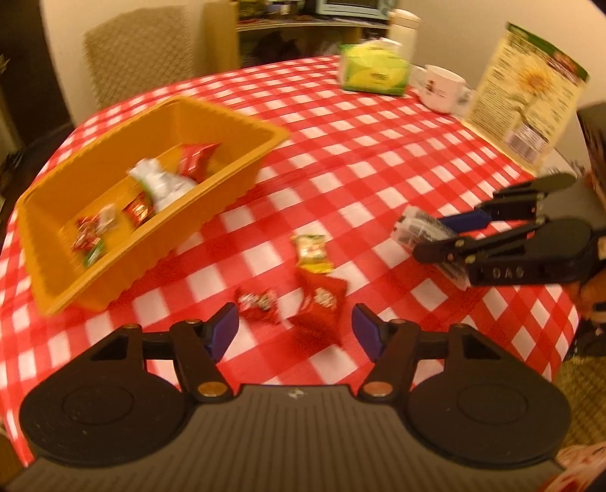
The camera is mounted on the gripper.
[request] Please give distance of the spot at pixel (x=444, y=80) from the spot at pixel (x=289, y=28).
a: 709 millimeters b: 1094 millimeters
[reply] b
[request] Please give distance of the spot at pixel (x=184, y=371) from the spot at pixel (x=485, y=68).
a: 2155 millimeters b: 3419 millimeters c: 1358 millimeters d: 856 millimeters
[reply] c
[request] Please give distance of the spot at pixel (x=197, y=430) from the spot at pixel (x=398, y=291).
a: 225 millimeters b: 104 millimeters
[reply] a
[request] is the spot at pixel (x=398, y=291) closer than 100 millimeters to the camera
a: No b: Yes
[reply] a
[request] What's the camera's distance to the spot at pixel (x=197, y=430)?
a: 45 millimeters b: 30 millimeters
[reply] a
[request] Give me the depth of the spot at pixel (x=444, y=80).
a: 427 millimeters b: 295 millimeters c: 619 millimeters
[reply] a
